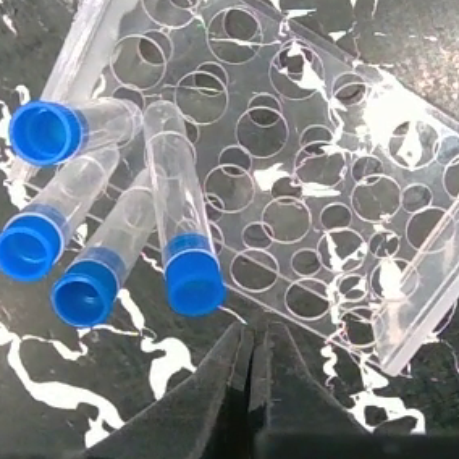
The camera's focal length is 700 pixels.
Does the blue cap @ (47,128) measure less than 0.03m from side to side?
yes
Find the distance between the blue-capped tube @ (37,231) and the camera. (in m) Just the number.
0.150
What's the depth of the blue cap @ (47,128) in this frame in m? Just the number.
0.141
